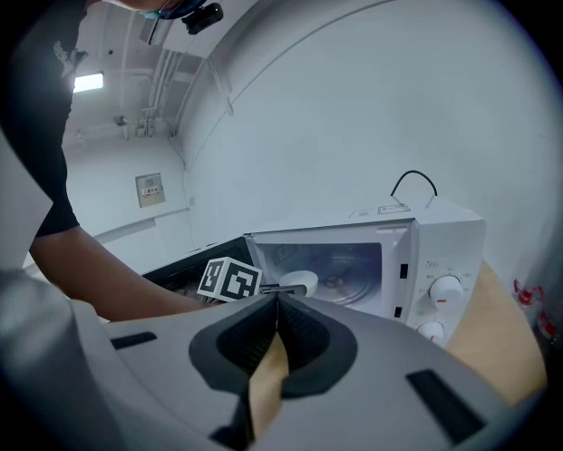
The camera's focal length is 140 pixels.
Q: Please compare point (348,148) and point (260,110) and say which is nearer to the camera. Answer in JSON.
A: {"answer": "point (348,148)"}
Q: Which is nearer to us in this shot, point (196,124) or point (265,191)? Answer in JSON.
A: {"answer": "point (265,191)"}
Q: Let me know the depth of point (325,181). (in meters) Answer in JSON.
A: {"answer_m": 0.701}
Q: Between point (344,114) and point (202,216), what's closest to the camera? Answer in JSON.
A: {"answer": "point (344,114)"}
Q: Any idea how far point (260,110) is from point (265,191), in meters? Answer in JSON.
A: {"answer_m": 0.605}
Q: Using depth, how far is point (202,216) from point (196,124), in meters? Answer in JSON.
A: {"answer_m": 1.348}
